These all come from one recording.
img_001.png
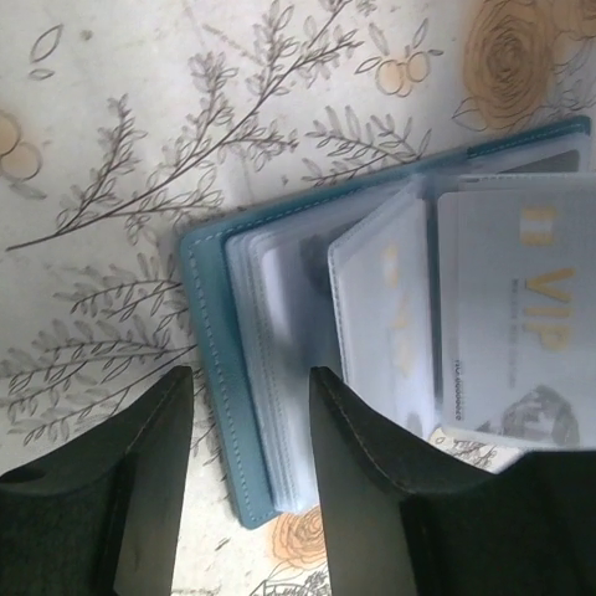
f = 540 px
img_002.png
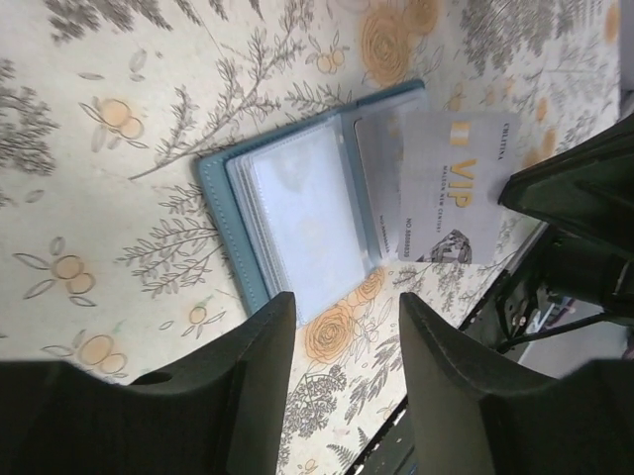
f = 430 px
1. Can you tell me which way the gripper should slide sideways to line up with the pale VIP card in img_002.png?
Right
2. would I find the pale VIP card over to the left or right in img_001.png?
Right
